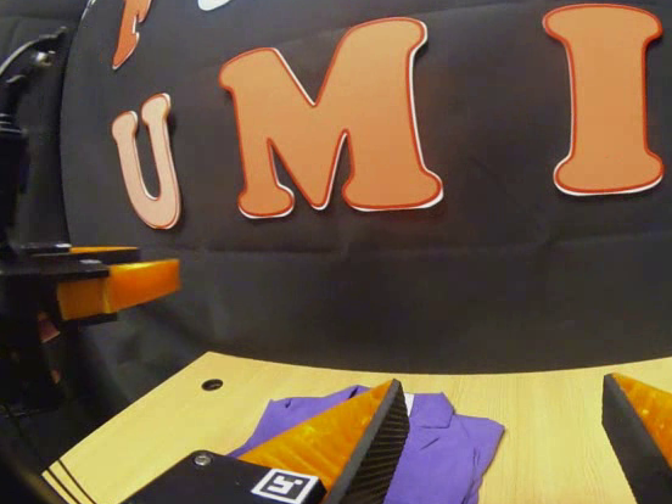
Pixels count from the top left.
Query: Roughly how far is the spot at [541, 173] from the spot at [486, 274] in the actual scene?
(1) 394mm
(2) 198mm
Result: 2
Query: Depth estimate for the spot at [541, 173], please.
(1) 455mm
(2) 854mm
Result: 1
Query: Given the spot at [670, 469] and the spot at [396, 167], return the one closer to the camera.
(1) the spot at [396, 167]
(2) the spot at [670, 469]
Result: 2
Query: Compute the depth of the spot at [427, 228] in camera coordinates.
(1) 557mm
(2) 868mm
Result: 1
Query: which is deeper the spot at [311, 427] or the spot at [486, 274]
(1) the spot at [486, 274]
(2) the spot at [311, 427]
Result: 1
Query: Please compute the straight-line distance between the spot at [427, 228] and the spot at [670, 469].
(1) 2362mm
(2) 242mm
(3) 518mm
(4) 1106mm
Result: 3
